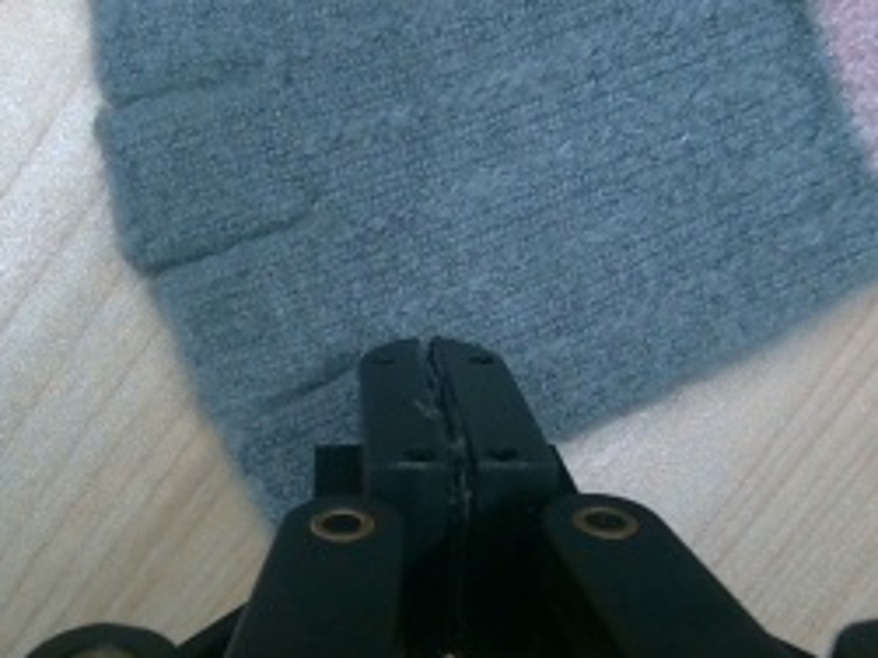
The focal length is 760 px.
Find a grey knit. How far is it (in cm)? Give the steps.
Pixel: (508, 159)
Edges: (140, 271), (831, 80)
Span in the image = √((831 - 140)² + (271 - 80)²) = 717 px
Real span ≈ 11.0 cm
Depth = focal length × real span / span in the image = 760 × 11.0 / 717 = 11.7 cm
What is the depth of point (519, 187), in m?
0.12
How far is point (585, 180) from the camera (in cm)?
11.5
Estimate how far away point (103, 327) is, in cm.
11.2
